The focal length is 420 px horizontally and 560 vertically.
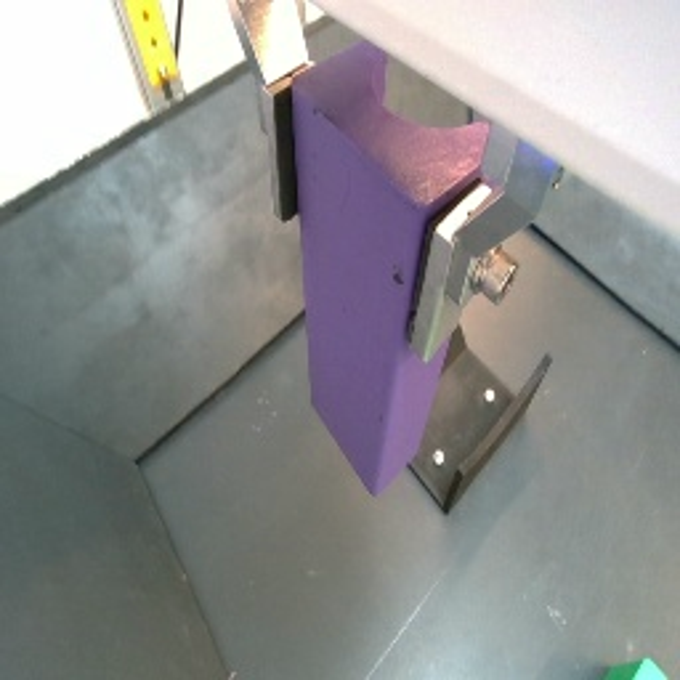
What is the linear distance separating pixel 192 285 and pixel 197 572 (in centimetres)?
20.7

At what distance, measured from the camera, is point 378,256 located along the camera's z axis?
0.459ft

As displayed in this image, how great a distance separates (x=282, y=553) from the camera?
0.372 m

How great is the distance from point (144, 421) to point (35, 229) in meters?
0.162

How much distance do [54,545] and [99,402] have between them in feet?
0.367

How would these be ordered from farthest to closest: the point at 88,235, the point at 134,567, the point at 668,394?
the point at 668,394 > the point at 88,235 > the point at 134,567

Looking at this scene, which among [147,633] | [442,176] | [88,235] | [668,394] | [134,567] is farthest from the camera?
[668,394]

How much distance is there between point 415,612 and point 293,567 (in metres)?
0.108

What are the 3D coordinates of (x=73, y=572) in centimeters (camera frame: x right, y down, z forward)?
(-19.1, 12.7, 30.4)

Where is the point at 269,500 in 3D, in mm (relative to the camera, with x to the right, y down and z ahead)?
(-59, 112, 394)

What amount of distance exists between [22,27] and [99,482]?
0.318 metres

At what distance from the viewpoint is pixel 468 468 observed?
0.325 m

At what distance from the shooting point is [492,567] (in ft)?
1.174

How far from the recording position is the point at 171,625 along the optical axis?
0.324 m

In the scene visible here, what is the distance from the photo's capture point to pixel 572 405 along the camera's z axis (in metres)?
0.420

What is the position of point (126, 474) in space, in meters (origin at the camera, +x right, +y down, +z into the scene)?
(-0.194, 0.093, 0.390)

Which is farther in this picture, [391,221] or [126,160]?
[126,160]

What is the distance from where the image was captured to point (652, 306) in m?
0.450

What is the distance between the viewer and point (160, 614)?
324 millimetres

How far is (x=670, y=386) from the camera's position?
1.389 ft

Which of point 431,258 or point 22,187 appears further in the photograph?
point 22,187

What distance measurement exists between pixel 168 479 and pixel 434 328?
34.8cm

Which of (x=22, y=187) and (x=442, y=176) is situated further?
(x=22, y=187)
